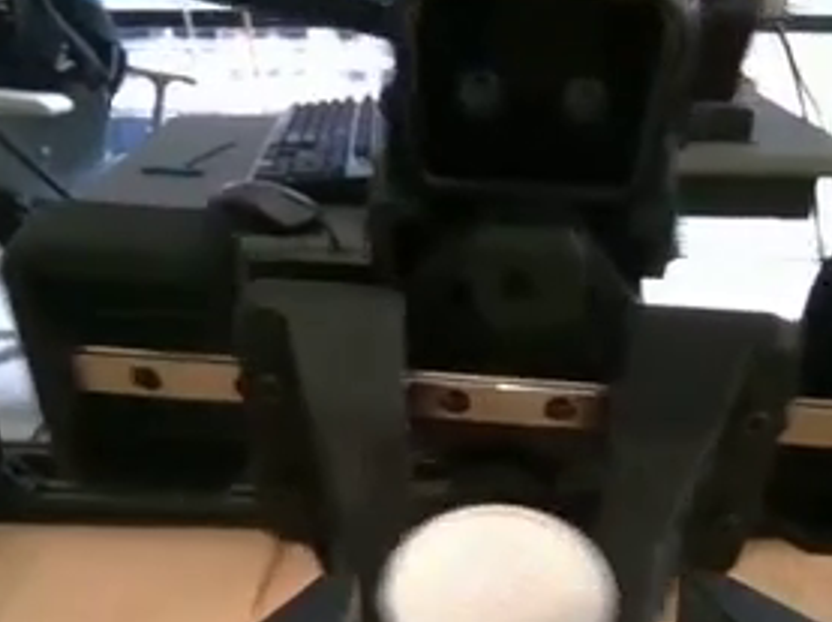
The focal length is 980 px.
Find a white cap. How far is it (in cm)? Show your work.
Location: (500, 587)
Edges: (382, 606), (614, 606)
Span in pixels = 614 - 382 = 232 px
Real span ~ 2.8 cm
Depth = focal length * real span / span in pixels = 980 * 2.8 / 232 = 11.8 cm
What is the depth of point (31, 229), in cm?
17.7
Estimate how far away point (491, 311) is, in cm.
18.1
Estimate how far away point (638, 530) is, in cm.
15.1
